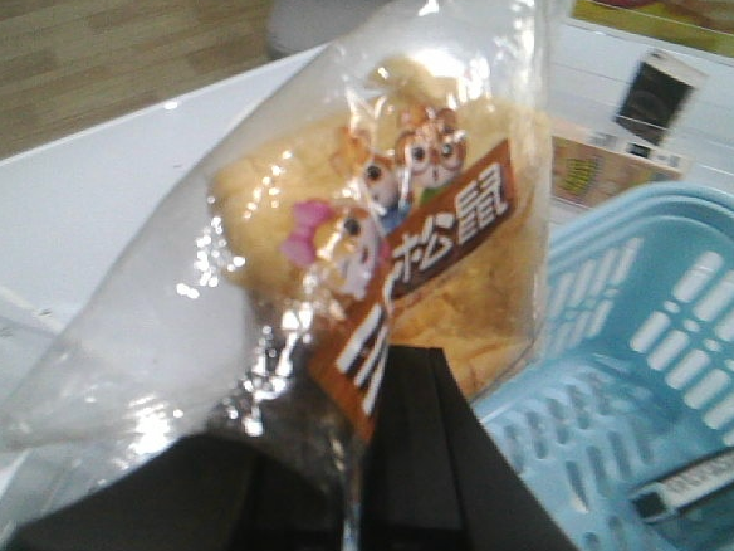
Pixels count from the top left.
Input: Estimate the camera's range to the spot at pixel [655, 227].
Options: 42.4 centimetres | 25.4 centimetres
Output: 42.4 centimetres
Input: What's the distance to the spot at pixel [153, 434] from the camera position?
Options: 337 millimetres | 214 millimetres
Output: 214 millimetres
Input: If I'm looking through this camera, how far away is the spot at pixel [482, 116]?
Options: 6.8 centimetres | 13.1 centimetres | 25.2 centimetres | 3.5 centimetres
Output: 13.1 centimetres
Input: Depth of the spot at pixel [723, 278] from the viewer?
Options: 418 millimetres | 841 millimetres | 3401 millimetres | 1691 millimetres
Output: 418 millimetres
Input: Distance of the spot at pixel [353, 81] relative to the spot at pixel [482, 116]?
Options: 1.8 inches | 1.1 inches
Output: 1.1 inches
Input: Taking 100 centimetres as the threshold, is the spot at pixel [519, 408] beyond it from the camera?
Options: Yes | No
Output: No
